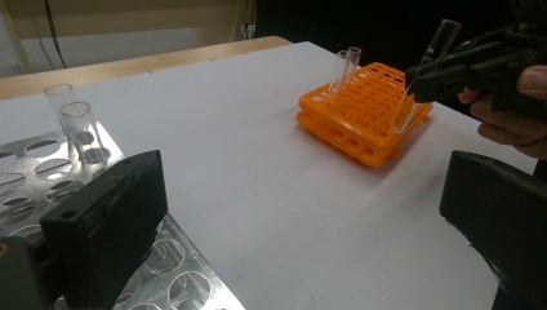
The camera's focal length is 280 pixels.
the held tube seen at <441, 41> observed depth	22.4 centimeters
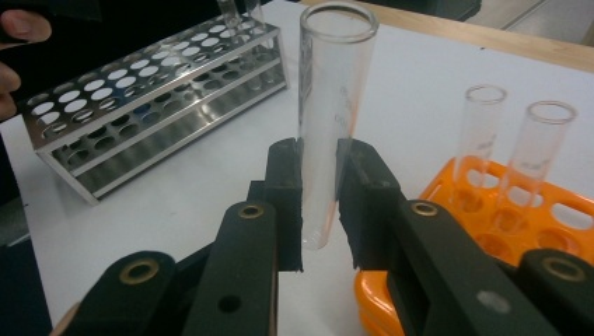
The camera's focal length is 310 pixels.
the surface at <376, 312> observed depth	14.3 centimeters
